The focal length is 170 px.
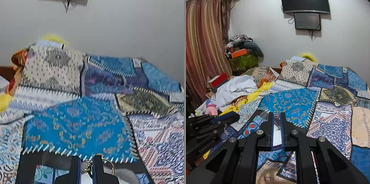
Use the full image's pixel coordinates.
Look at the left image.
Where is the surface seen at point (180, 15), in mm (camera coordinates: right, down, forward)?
(903, -824, 1483)

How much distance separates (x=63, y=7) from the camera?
1322 millimetres

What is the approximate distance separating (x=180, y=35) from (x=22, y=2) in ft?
5.06

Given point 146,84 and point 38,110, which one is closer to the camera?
point 38,110

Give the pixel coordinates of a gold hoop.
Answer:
[108,163]

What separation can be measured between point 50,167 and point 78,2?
139.4 centimetres

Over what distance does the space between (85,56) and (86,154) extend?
550mm

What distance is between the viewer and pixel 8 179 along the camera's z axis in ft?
0.73

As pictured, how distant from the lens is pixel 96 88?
0.69m

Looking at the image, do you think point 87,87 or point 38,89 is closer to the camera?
point 38,89

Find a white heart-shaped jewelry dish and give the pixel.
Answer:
[121,179]

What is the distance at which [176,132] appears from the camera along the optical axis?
1.130ft

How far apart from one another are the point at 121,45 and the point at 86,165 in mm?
1466

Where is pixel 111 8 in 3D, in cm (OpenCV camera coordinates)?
(16.9, -73.6, 138.8)

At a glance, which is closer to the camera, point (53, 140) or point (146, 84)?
point (53, 140)

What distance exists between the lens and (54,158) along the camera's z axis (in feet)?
0.84

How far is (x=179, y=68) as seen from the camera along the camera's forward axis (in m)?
1.79

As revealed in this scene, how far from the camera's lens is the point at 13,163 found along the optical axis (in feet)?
0.81

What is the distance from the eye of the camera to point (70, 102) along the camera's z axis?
42.6 centimetres

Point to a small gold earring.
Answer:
(88, 168)
